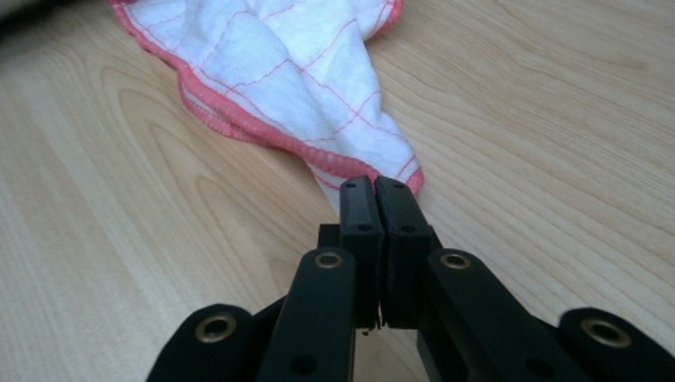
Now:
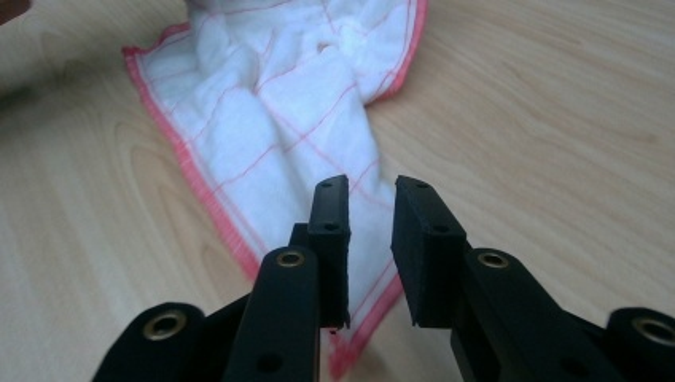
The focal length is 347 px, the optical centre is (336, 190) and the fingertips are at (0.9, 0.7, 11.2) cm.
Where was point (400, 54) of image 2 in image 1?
out of view
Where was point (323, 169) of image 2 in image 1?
[326, 96]
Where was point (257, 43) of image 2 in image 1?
out of view
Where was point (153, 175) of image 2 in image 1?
[143, 114]
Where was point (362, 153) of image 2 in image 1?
[363, 83]
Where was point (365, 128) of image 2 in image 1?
[365, 60]
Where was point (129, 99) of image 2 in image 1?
[114, 45]
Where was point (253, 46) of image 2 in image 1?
out of view
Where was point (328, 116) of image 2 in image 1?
[328, 50]
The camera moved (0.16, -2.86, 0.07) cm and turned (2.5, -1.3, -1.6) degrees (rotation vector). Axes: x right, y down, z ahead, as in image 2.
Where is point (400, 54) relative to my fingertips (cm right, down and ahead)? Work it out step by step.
Match in image 1: out of view, so can't triangulate
Depth by eye ~ 21.6 cm
Right of the camera = (x - centre x) * depth / focal length = (400 - 336) * 21.6 / 347 = 4.0 cm
Down from the camera = (y - centre y) * depth / focal length = (54 - 190) * 21.6 / 347 = -8.5 cm
From the fingertips = (right, down, depth) - fingertips = (4.0, -8.5, 21.6) - (0.9, 0.7, 11.2) = (3.1, -9.2, 10.4) cm
Would the fingertips close on that exact spot? no
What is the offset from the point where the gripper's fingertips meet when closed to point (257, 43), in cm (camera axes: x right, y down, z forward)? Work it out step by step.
Match in image 1: out of view, so can't triangulate
Depth by eye ~ 23.6 cm
Right of the camera ~ -5.5 cm
Down from the camera ~ -10.1 cm
From the fingertips = (right, down, depth) - fingertips = (-5.5, -10.1, 23.6) - (0.9, 0.7, 11.2) = (-6.4, -10.8, 12.4) cm
Would the fingertips close on that exact spot? no
